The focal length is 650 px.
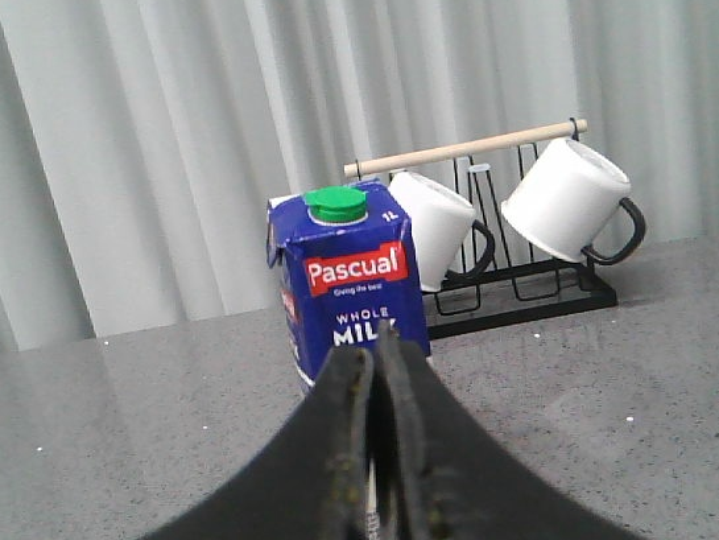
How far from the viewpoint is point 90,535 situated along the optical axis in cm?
46.3

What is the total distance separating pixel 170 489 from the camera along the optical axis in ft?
1.632

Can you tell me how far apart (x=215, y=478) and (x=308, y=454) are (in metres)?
0.449

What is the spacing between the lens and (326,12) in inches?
28.88

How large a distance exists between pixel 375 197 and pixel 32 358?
0.643 metres

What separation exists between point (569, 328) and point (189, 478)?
359mm

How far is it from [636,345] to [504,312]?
0.418ft

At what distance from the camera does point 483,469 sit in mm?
75

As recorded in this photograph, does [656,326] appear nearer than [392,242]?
No

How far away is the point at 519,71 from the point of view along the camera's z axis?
2.470ft

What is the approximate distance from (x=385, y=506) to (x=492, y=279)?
0.678 meters

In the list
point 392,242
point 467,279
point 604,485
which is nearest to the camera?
point 392,242

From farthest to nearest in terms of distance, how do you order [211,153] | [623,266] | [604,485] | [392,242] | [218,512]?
[211,153], [623,266], [604,485], [392,242], [218,512]

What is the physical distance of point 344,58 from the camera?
2.438 feet

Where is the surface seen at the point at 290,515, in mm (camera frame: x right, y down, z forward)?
(-7, 24, 66)

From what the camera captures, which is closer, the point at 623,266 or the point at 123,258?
the point at 623,266

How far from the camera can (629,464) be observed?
1.360ft

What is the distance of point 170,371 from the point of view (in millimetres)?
708

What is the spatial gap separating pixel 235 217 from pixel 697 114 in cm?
56.9

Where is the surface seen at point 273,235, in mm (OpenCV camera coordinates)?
(-47, -19, 356)

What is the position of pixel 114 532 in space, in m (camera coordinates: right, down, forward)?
(-0.168, 0.180, 0.461)

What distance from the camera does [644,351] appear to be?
54.2 cm

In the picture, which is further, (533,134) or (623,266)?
(623,266)
